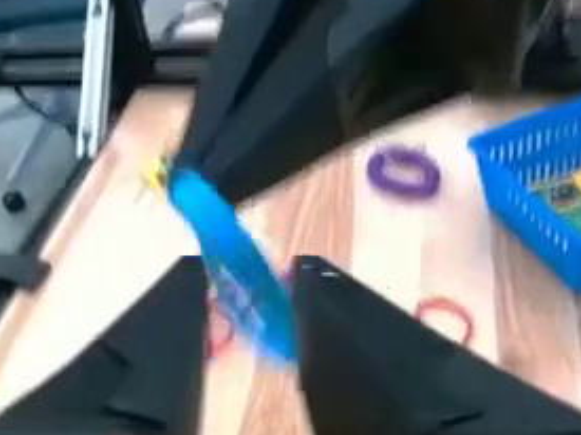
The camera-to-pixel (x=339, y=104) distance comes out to 14 cm.
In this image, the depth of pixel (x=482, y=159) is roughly 47 cm.
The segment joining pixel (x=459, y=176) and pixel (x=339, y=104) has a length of 41 cm.
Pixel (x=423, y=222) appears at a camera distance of 50 cm.
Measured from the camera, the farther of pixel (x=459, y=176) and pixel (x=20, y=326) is pixel (x=459, y=176).
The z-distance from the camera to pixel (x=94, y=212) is 54 cm.
